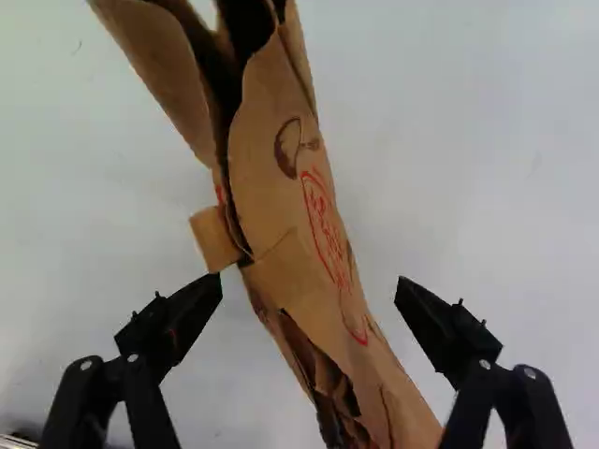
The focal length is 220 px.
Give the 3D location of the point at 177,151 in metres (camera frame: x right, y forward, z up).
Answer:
(-0.202, 0.344, 0.131)

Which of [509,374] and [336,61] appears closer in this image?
[509,374]

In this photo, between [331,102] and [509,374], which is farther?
[331,102]

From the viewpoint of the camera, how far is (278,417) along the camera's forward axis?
46.9cm

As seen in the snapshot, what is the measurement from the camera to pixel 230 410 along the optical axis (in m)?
0.443

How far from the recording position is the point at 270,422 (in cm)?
46.7

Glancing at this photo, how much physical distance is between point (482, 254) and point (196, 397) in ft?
2.211

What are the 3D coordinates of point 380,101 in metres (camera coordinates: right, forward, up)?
(0.131, 0.398, 0.241)

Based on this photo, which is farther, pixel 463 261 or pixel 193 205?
pixel 463 261

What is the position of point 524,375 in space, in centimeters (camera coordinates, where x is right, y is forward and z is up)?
(9.8, 9.7, -6.3)

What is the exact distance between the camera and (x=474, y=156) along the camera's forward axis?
1.499 feet

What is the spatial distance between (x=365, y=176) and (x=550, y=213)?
50.7 cm

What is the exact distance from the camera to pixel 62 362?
358mm

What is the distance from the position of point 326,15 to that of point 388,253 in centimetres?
42.9

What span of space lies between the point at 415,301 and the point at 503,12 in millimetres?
645

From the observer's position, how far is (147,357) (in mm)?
104

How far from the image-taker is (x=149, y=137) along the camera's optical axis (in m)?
0.333

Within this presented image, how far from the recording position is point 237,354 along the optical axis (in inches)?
16.68

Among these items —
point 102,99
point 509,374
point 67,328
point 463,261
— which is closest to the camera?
point 509,374

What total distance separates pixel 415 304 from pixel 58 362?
55.8 centimetres

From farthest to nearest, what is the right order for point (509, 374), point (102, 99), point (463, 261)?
point (463, 261) > point (102, 99) > point (509, 374)

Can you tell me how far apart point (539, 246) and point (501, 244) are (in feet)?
0.424

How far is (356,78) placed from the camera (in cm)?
38.2
